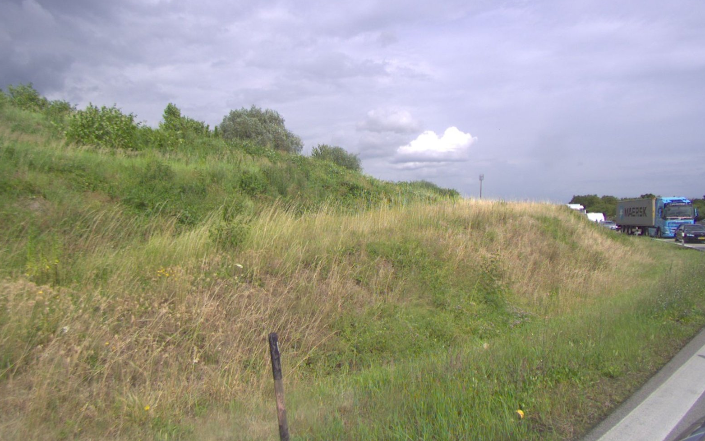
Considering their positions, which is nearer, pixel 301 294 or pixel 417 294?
pixel 301 294

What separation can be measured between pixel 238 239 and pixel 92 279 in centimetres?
269

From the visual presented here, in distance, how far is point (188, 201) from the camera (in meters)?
12.1

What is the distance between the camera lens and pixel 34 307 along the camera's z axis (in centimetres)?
463

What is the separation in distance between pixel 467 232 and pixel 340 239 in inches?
217

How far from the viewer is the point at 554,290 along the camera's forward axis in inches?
466

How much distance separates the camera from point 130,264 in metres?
5.96

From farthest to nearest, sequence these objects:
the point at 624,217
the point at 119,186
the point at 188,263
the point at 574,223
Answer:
the point at 624,217
the point at 574,223
the point at 119,186
the point at 188,263

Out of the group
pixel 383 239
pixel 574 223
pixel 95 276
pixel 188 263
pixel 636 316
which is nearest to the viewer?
pixel 95 276

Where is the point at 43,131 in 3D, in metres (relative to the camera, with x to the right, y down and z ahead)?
(-11.29, -3.15, 15.68)

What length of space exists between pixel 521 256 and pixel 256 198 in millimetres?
8681

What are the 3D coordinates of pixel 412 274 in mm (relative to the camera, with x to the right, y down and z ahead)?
(1172, 1019, 8883)

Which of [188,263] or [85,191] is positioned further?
[85,191]

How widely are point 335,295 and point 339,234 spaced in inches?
92.6

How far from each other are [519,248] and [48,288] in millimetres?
12183

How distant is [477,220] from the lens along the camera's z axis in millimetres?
14630

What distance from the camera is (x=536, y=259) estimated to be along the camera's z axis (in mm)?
13525

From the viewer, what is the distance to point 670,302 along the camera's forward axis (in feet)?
26.0

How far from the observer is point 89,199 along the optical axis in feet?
33.9

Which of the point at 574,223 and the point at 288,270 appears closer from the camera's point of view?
the point at 288,270

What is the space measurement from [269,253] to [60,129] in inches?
499

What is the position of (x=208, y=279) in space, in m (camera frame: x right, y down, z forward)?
(-1.93, 0.75, 5.87)

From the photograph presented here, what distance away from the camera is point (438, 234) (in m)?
12.3
